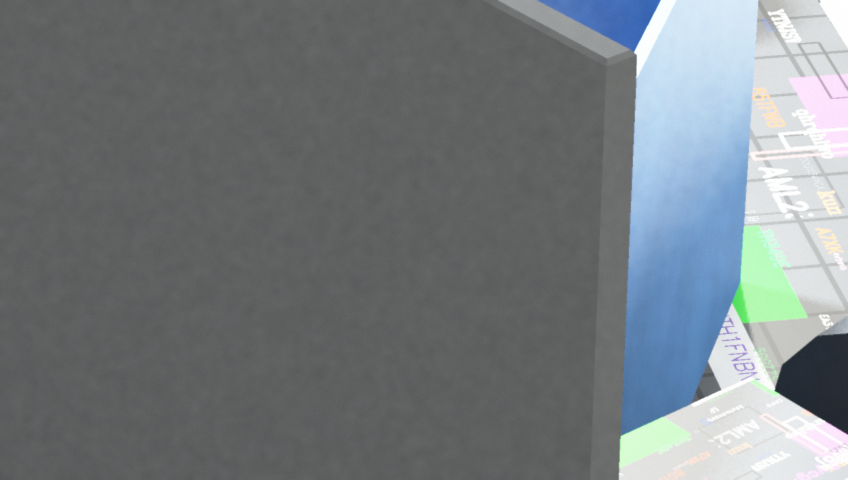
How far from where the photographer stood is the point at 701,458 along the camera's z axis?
1151 mm

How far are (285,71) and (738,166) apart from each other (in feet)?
2.491

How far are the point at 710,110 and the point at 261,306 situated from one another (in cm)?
63.3

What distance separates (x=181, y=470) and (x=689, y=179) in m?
0.563

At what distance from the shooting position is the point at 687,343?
144.0 centimetres

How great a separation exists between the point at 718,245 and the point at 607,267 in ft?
2.589

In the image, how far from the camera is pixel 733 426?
3.833 ft

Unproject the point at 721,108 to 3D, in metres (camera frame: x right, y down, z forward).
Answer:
(0.120, -0.053, 1.437)

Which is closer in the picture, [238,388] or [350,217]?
[350,217]

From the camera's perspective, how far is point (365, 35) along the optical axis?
2.409ft

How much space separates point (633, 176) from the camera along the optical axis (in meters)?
1.267

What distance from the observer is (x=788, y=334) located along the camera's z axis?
59.84 inches

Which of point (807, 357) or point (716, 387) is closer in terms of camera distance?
point (807, 357)

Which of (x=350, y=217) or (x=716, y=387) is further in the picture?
(x=716, y=387)

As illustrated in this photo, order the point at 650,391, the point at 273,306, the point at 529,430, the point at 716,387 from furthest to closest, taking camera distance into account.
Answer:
the point at 716,387, the point at 650,391, the point at 273,306, the point at 529,430

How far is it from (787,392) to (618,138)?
1.963 feet

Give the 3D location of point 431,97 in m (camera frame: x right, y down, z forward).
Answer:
(0.002, -0.029, 0.723)

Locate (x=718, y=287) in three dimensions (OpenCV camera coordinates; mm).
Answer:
(124, 20, 1499)

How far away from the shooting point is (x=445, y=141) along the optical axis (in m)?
0.724

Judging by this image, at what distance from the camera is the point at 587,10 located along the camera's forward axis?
1.509m

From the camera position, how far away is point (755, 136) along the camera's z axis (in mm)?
1676

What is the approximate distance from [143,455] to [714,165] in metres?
0.611

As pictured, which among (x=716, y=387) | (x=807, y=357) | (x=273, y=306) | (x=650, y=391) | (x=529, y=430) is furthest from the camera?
(x=716, y=387)
